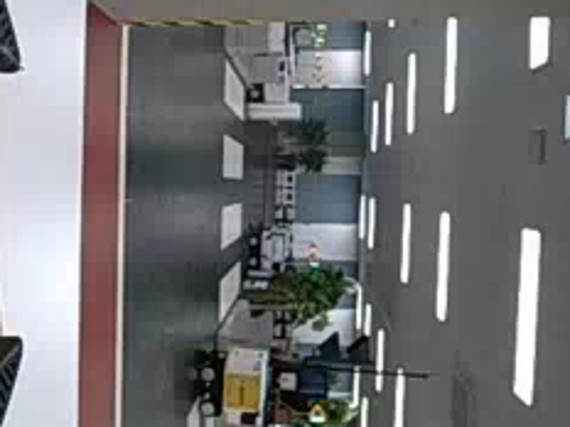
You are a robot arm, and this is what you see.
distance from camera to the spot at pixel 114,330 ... 120.1 inches
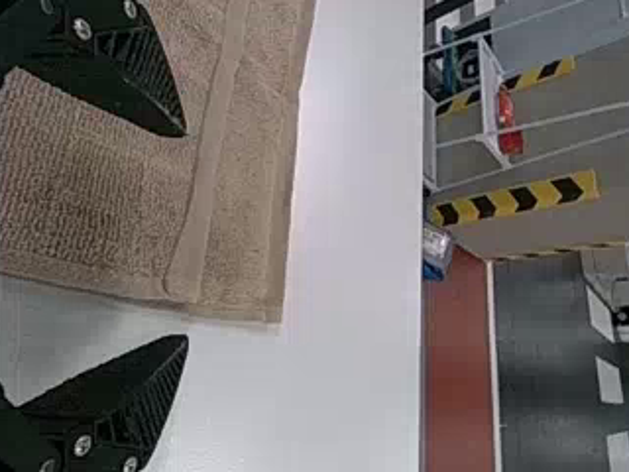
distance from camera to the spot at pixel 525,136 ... 76.6 inches
